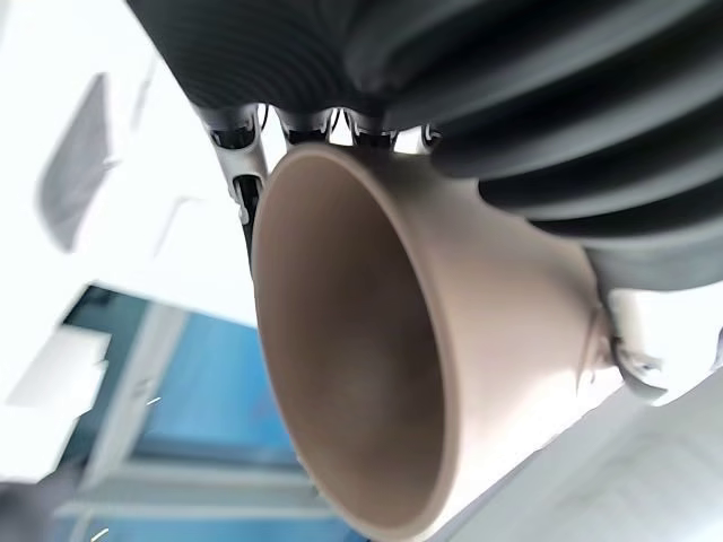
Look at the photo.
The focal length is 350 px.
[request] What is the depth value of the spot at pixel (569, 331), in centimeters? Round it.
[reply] roughly 7 cm
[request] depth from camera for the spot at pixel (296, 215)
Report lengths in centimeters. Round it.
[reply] roughly 12 cm
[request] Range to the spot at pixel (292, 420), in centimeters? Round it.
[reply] roughly 13 cm
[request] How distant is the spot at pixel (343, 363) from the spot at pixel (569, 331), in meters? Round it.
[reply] roughly 0.08 m
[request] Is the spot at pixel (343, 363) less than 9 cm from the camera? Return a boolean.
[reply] false
